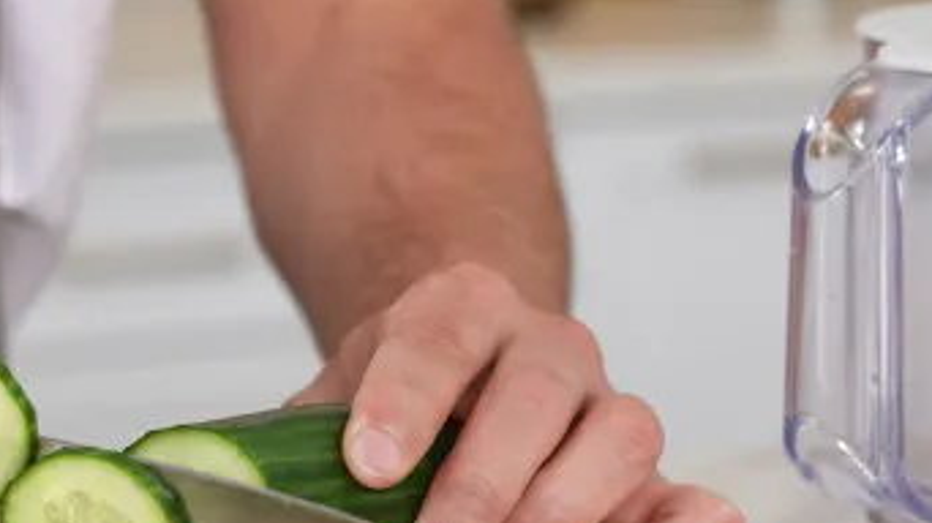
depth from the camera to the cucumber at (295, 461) around 116.1 centimeters
